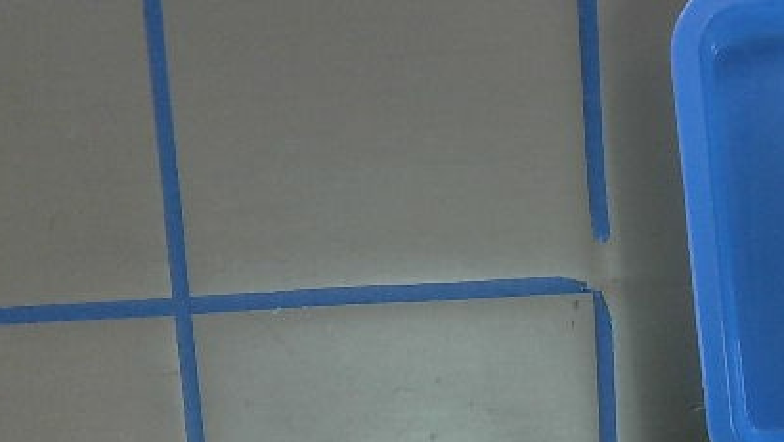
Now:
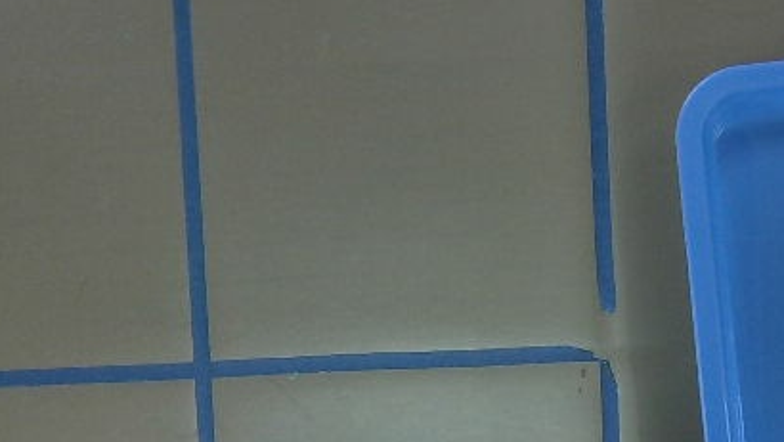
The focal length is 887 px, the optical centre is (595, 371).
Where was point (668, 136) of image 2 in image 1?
[662, 53]
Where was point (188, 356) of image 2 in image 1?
[166, 292]
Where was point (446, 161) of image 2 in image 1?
[429, 83]
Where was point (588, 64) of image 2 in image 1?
out of view
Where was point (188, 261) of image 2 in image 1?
[162, 192]
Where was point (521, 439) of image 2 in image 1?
[512, 374]
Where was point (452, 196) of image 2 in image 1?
[436, 120]
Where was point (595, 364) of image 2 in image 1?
[588, 296]
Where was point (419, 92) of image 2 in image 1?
[399, 9]
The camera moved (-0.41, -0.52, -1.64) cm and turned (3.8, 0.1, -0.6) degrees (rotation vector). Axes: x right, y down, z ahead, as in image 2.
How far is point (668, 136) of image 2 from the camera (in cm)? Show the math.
Match in image 1: (662, 53)
Lens distortion: small
Corrected for the turn = (662, 53) rotated by (-3.8, -0.1, 0.6) degrees = (662, 119)
Disparity in y = 119 - 136 = -17 px
Pixels from centre = 119 - 371 = -252 px
Depth = (focal length * move down - pixels from centre * move ahead) / disparity = (887 * (-0.52) - (-252) * (-1.64)) / (-17) = (-461.24 - 413.28) / (-17) = -874.52 / (-17) = 51.4 cm
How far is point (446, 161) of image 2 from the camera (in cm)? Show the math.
Match in image 1: (429, 83)
Lens distortion: small
Corrected for the turn = (429, 83) rotated by (-3.8, -0.1, 0.6) degrees = (433, 145)
Disparity in y = 145 - 161 = -16 px
Pixels from centre = 145 - 371 = -226 px
Depth = (focal length * move down - pixels from centre * move ahead) / disparity = (887 * (-0.52) - (-226) * (-1.64)) / (-16) = (-461.24 - 370.64) / (-16) = -831.88 / (-16) = 52.0 cm
